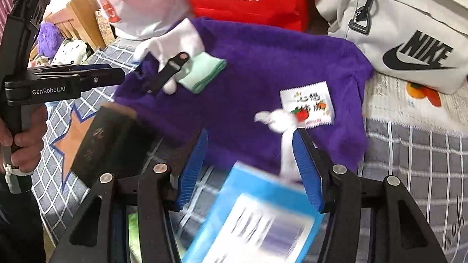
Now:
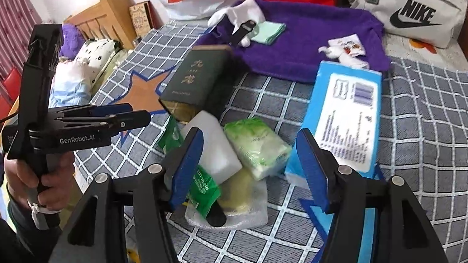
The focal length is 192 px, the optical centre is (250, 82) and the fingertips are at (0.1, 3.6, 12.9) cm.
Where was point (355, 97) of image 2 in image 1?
[263, 242]
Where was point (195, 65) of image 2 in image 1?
[96, 135]
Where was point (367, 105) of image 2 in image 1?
[279, 256]
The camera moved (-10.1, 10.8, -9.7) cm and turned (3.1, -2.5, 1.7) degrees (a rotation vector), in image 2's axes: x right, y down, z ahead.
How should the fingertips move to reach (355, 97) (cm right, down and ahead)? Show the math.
In image 1: (263, 242)
Lens distortion: too large to triangulate
Estimated depth ≈ 19.8 cm
Right of the camera ≈ 12.1 cm
Down from the camera ≈ 1.7 cm
Offset = (right, down, depth) - fingertips = (12.1, 1.7, 19.8) - (0.1, 3.6, 12.9) = (12.0, -1.9, 6.9) cm
Would closing now pinch that exact spot? no
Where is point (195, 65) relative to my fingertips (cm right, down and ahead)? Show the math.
In image 1: (96, 135)
Lens distortion: too large to triangulate
Estimated depth ≈ 28.1 cm
Right of the camera ≈ -8.2 cm
Down from the camera ≈ -2.6 cm
Offset = (right, down, depth) - fingertips = (-8.2, -2.6, 28.1) - (0.1, 3.6, 12.9) = (-8.3, -6.2, 15.2) cm
Would closing now pinch that exact spot? no
